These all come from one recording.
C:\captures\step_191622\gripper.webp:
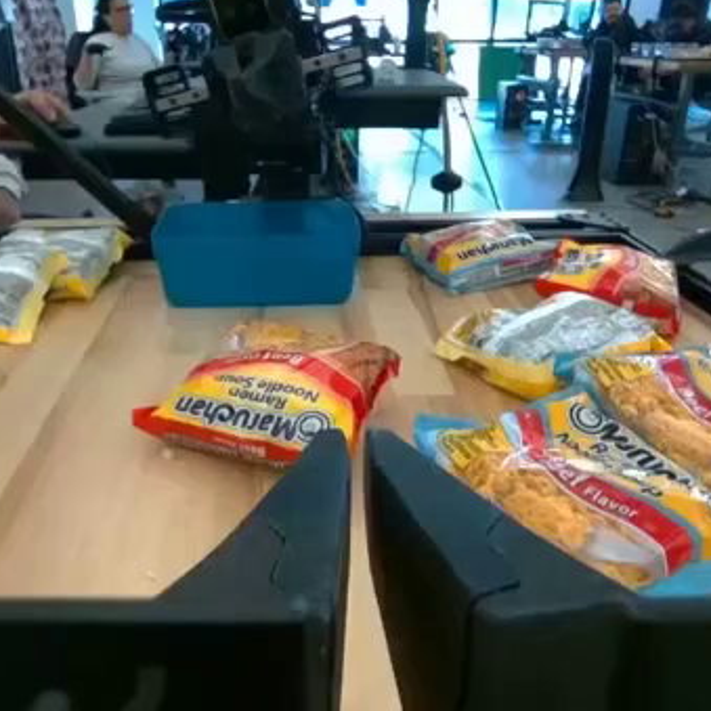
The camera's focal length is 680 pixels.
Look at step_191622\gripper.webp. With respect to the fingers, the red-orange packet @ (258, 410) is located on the left.
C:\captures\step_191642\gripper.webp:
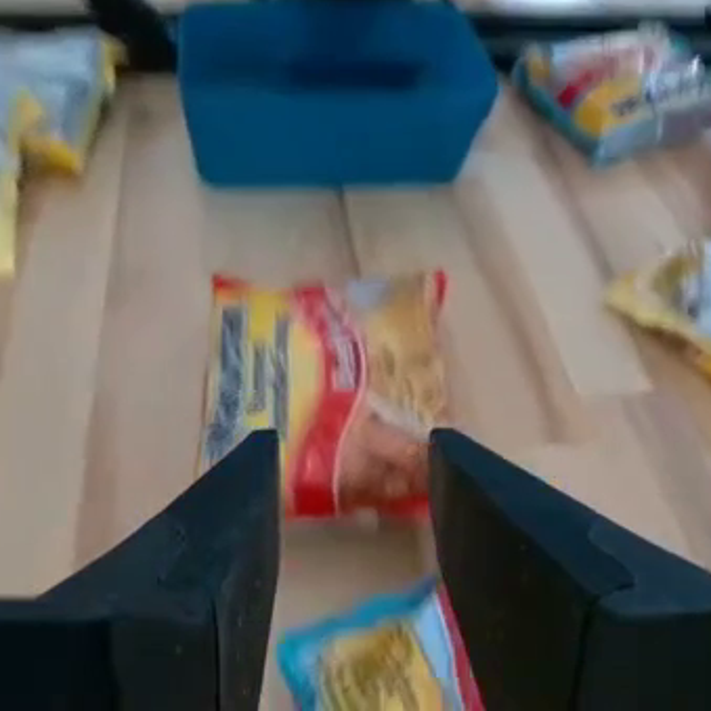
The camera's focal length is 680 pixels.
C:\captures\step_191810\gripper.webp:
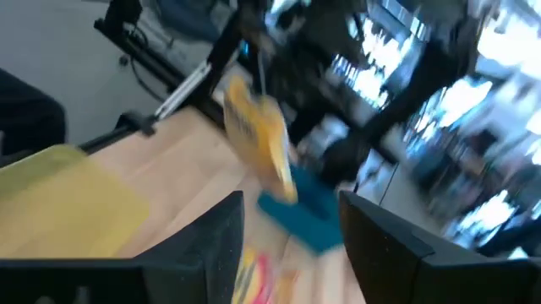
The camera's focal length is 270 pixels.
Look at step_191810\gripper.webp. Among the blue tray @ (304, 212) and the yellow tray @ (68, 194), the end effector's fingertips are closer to the yellow tray.
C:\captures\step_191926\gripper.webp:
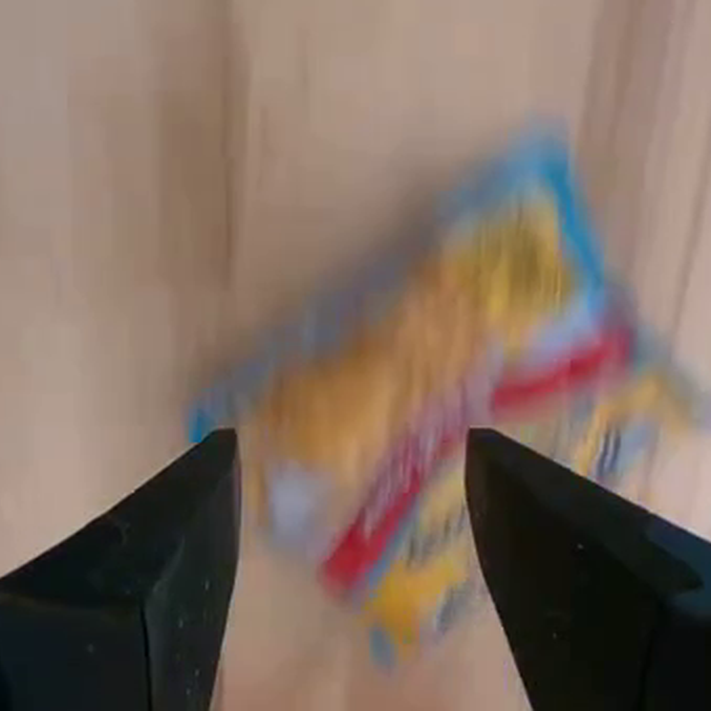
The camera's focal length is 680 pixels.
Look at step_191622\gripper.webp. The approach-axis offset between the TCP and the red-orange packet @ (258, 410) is 9.5 inches.
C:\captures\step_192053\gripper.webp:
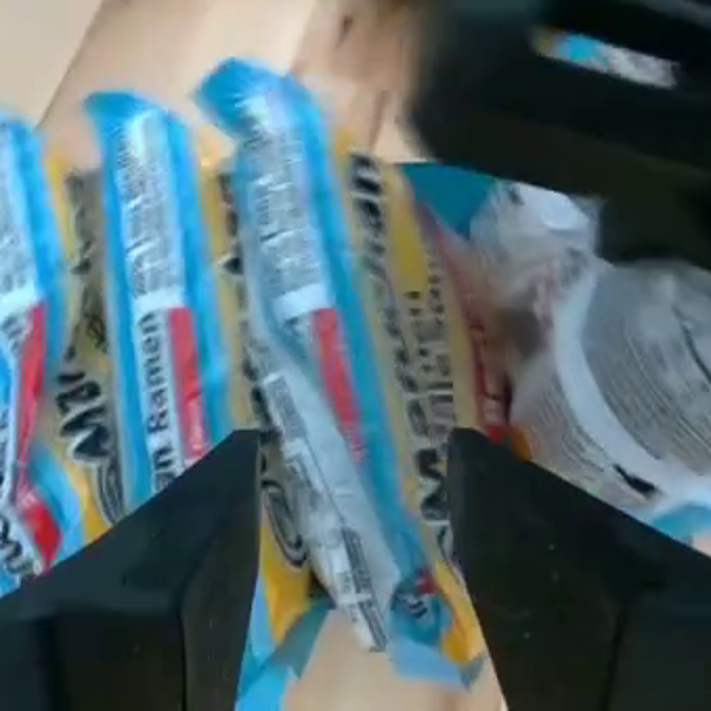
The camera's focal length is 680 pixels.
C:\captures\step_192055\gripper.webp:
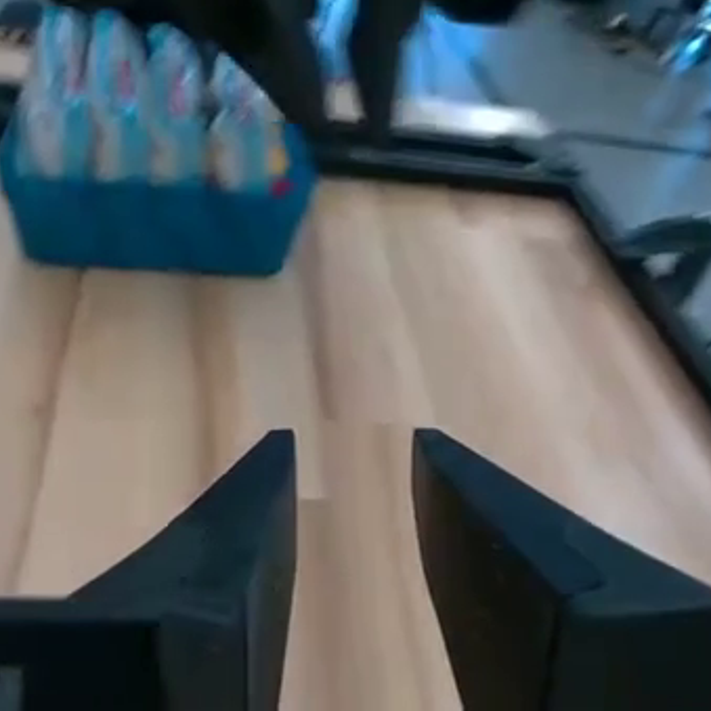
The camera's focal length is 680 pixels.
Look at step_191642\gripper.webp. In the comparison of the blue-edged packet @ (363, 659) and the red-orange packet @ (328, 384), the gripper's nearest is the blue-edged packet.
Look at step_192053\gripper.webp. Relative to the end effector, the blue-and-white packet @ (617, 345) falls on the right.
